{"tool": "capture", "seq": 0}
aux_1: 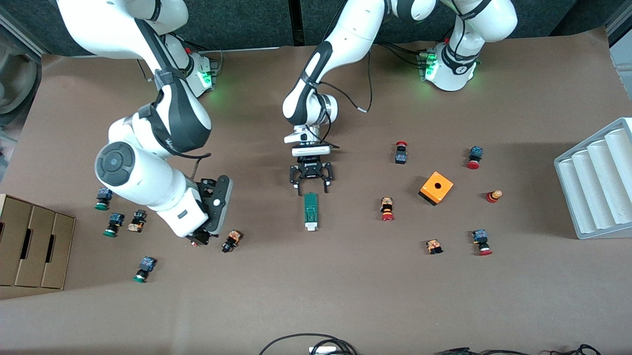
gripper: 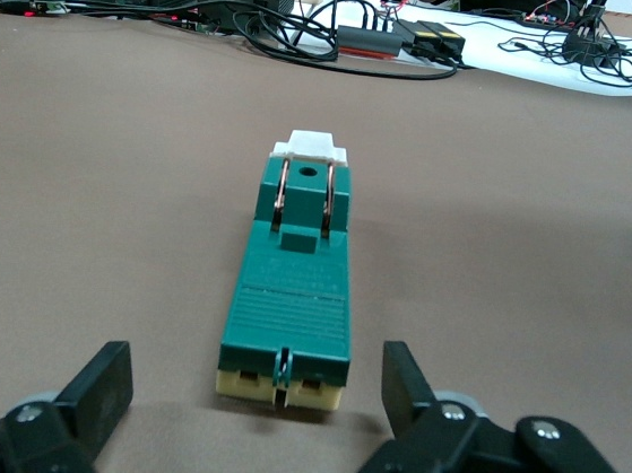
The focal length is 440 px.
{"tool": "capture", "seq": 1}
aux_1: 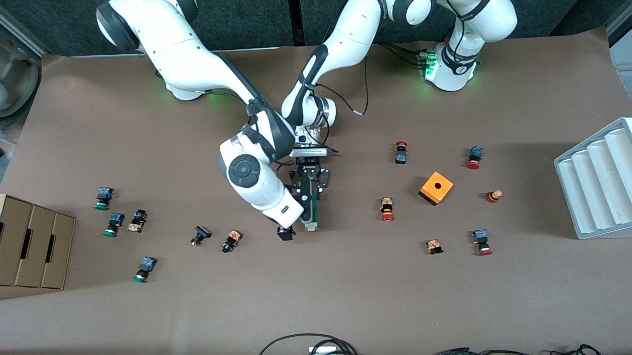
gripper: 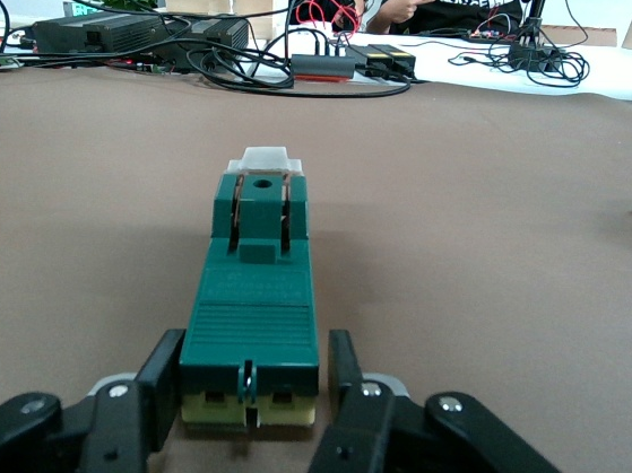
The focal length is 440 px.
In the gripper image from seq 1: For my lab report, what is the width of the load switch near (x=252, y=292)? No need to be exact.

Approx. 4 centimeters.

